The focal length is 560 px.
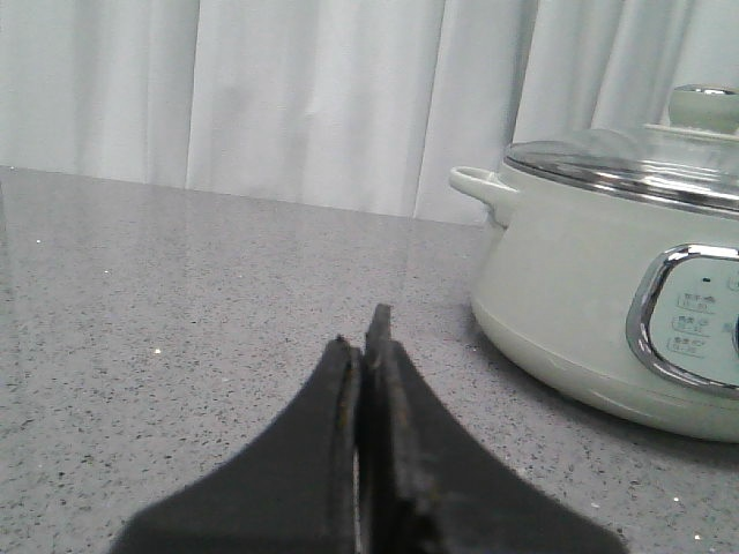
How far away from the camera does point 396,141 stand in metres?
0.764

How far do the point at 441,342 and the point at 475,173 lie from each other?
0.124 meters

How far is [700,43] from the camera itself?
72.7cm

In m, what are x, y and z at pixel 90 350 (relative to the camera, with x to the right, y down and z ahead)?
(-0.166, 0.058, 0.338)

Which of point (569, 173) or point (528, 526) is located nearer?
point (528, 526)

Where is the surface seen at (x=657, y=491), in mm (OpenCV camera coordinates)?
(137, 114, 272)

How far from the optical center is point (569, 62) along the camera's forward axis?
2.380ft

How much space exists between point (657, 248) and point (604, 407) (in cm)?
9.5

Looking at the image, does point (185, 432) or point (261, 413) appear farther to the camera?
point (261, 413)

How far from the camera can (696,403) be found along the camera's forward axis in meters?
0.290

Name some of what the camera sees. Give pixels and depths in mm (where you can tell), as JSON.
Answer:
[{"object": "glass lid", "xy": [647, 163]}, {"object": "round knob", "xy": [704, 105], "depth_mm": 353}, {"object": "pot", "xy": [611, 289], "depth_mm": 299}]

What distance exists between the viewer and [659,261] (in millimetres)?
283

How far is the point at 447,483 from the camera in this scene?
0.222 ft

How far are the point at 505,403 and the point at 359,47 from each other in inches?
21.11

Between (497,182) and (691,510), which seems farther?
(497,182)

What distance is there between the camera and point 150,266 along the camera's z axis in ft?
1.584

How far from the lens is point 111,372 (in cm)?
31.7

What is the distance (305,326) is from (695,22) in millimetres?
652
